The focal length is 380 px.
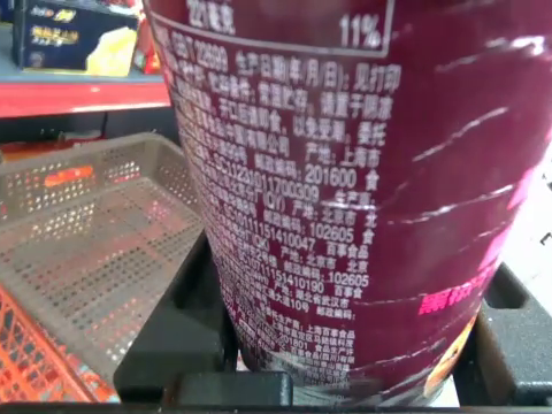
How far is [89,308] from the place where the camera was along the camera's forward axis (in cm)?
47.4

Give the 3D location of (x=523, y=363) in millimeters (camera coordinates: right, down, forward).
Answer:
(47, 30, 68)

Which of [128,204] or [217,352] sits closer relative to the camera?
[217,352]

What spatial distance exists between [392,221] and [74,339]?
405 millimetres

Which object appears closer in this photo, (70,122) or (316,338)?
(316,338)

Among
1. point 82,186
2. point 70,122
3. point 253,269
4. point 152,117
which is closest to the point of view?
point 253,269

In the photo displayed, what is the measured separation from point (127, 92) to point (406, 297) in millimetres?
677

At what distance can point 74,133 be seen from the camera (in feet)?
2.857

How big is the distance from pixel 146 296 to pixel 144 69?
39.4 centimetres

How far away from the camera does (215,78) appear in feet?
0.152

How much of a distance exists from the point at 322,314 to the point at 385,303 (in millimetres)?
11

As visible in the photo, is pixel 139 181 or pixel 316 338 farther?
pixel 139 181

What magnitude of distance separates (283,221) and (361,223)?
1.1 centimetres

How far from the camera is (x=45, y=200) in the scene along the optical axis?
546 millimetres

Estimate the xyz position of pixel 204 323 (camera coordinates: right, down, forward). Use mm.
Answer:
(-15, 25, 82)

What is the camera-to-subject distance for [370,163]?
4.5 cm

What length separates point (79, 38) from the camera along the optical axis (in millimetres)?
570

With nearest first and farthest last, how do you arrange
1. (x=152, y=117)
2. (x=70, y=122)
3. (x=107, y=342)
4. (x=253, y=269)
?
(x=253, y=269), (x=107, y=342), (x=70, y=122), (x=152, y=117)

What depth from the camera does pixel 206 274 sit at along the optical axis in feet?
0.311

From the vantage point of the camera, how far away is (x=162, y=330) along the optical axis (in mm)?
81

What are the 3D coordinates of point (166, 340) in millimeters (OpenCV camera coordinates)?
(-22, 27, 79)

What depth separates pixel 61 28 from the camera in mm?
546

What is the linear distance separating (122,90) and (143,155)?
10.9cm
